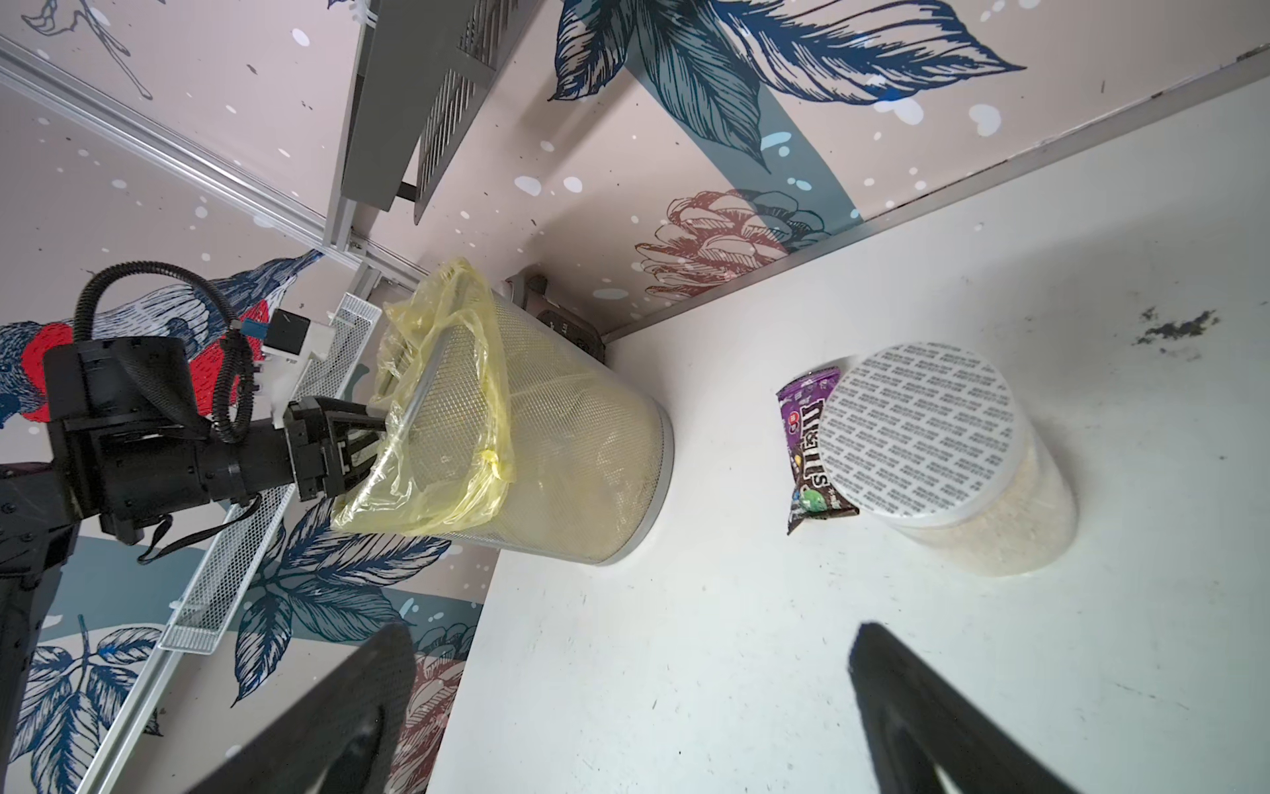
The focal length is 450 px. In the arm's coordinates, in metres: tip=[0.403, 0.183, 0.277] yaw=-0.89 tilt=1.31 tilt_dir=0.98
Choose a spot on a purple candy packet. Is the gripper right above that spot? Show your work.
Purple candy packet: at (817, 500)
Where the gripper would land: (1023, 742)
Gap right in the image ~ -0.057 m
Gap up in the image ~ 0.140 m
Image right, in the arm's axes = (cos(yaw), sin(yaw)) = (cos(-0.89), sin(-0.89)) = (0.629, -0.777)
Image up, in the arm's axes = (-sin(yaw), cos(yaw)) = (0.777, 0.629)
Move = gap right * image right + gap up * image up = -0.057 * (0.629, -0.777) + 0.140 * (0.777, 0.629) = (0.073, 0.132) m
Target = tip + move = (0.403, 0.183) + (0.073, 0.132) = (0.476, 0.315) m
Distance to move = sqrt(0.073**2 + 0.132**2) = 0.151 m
Lined up (within 0.02 m)? 0.151 >= 0.02, so no
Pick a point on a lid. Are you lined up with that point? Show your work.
Lid: at (919, 448)
Where the gripper would land: (1023, 742)
Gap right in the image ~ 0.038 m (as if seen from straight overhead; perspective puts the point's pixel left of the landing spot)
Gap up in the image ~ 0.090 m
Image right, in the arm's axes = (cos(yaw), sin(yaw)) = (cos(-0.89), sin(-0.89)) = (0.629, -0.777)
Image up, in the arm's axes = (-sin(yaw), cos(yaw)) = (0.777, 0.629)
Move = gap right * image right + gap up * image up = 0.038 * (0.629, -0.777) + 0.090 * (0.777, 0.629) = (0.094, 0.027) m
Target = tip + move = (0.403, 0.183) + (0.094, 0.027) = (0.497, 0.210) m
Distance to move = sqrt(0.094**2 + 0.027**2) = 0.098 m
Lined up (within 0.02 m)? 0.098 >= 0.02, so no
